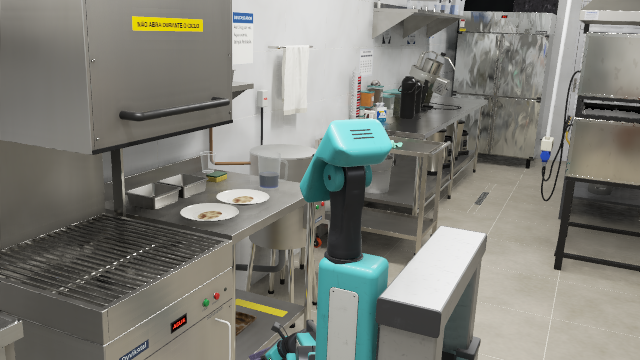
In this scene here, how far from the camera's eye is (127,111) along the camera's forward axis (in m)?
1.492

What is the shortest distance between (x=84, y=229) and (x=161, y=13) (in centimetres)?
103.0

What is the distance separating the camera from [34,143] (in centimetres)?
151.0

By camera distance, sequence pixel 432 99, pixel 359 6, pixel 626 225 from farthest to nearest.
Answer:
pixel 432 99
pixel 626 225
pixel 359 6

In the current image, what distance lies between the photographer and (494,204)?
5.746 m

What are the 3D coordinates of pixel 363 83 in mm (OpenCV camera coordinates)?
(379, -840, 5071)

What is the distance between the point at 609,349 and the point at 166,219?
8.060ft

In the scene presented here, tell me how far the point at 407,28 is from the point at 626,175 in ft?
8.949

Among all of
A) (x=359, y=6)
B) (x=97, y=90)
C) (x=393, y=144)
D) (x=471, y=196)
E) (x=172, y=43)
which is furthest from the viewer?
(x=471, y=196)

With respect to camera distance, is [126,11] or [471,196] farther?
[471,196]

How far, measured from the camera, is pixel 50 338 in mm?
1655

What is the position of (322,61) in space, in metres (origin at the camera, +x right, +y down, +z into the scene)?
(0.018, -0.866, 4.256)

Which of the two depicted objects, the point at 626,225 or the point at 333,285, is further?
the point at 626,225

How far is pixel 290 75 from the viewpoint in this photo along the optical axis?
3662mm

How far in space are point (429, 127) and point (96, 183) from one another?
10.296ft

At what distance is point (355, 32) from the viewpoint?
474.6 centimetres

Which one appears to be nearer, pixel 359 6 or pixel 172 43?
pixel 172 43

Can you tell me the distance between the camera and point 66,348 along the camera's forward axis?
5.362 ft

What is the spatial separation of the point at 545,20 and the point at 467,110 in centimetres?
183.3

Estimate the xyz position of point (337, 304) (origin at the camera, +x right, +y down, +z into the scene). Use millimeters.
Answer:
(30, 215, 1006)

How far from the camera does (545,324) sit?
339.7cm

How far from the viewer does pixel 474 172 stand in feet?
23.029

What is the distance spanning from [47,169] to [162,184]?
22.39 inches
